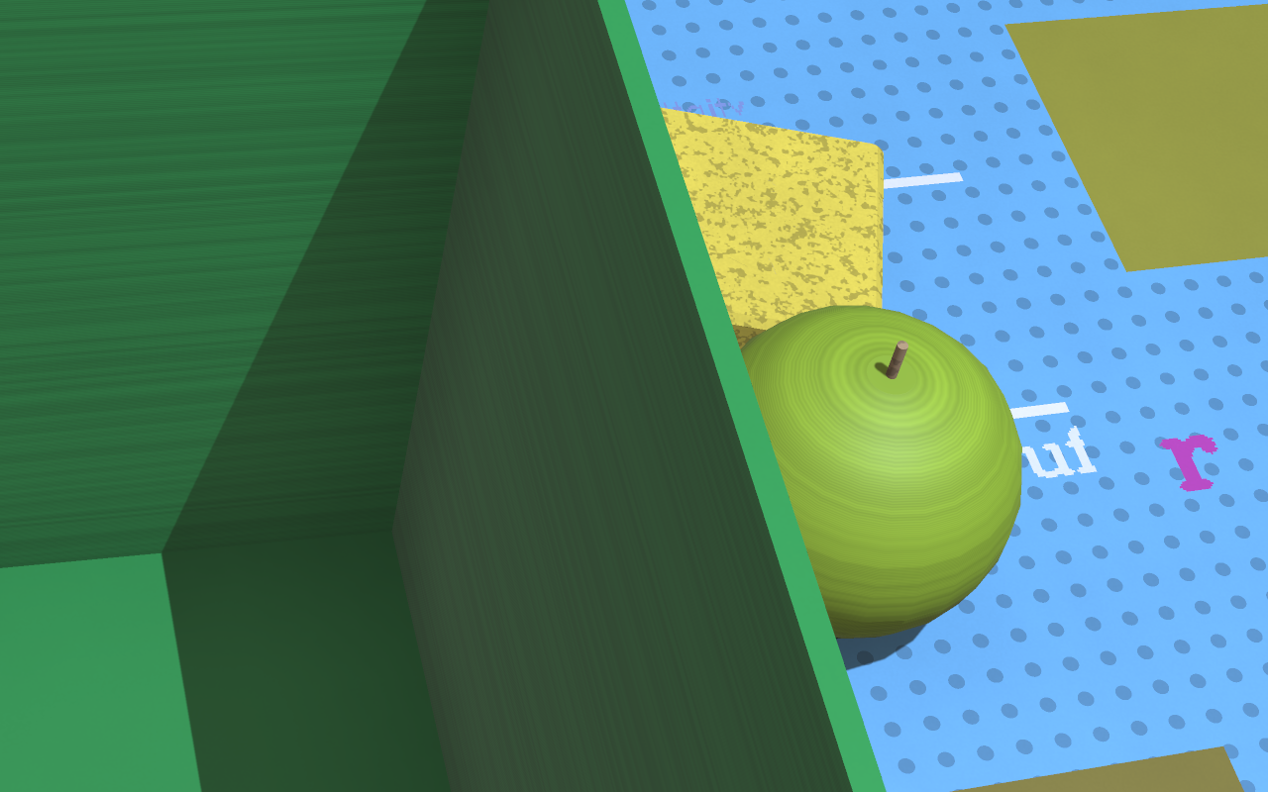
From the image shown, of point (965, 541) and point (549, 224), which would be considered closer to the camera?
point (549, 224)

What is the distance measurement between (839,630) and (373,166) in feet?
0.52

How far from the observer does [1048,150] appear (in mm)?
770

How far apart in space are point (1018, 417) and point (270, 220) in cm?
23.0

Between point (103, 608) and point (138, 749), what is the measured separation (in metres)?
0.04

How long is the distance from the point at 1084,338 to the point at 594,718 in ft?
0.91

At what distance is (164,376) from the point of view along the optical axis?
1.922 feet

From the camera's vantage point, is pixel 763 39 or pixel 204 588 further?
pixel 763 39

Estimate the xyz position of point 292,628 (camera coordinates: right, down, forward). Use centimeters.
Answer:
(-7.5, 5.1, 62.8)

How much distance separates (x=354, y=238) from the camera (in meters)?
0.56

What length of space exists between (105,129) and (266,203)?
1.55 inches

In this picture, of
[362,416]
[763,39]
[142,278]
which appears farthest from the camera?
[763,39]

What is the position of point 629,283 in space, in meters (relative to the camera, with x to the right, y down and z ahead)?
(-0.001, -0.018, 0.449)

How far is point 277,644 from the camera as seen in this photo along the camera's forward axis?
2.051 feet

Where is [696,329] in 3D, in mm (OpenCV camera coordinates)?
(9, -10, 417)

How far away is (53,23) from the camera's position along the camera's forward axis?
19.71 inches

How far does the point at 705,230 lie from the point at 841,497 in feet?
0.33

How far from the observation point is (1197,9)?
81.7cm

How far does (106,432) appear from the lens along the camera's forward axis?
23.46 inches

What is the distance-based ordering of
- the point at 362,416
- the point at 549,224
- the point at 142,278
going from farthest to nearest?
the point at 362,416
the point at 142,278
the point at 549,224

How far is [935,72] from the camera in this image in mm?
781

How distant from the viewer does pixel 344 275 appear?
574mm
